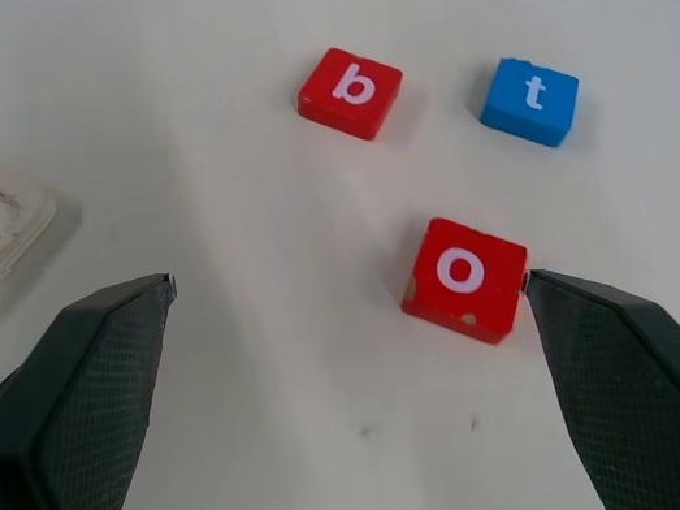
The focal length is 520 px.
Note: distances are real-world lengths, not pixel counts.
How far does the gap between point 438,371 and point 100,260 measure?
0.339ft

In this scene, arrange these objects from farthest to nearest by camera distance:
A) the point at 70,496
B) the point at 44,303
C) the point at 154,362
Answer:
the point at 44,303 → the point at 154,362 → the point at 70,496

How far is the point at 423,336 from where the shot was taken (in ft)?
0.485

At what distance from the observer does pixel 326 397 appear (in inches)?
5.37

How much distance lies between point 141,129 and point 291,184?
5.8 cm

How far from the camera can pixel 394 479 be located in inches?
5.04

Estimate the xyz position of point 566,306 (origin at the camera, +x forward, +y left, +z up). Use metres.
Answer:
(0.090, -0.039, -0.009)

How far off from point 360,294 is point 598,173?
3.82 inches

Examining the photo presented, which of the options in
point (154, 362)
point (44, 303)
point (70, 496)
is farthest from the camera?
point (44, 303)

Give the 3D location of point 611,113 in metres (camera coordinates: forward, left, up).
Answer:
(0.194, -0.102, 0.053)

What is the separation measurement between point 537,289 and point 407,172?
84mm

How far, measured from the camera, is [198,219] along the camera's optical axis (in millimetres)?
160

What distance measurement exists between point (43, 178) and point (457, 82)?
0.497 ft

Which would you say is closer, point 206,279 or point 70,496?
point 70,496

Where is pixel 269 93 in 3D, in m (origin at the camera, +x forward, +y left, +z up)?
(0.186, 0.026, 0.059)

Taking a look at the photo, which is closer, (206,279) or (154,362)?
(154,362)

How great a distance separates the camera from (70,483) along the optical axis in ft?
0.199

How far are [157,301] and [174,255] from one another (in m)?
0.060

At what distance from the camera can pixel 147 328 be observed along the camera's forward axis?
88mm

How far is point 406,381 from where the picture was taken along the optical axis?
0.461 ft

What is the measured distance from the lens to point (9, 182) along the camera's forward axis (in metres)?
0.162

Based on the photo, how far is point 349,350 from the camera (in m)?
0.143

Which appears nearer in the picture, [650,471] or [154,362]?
[650,471]
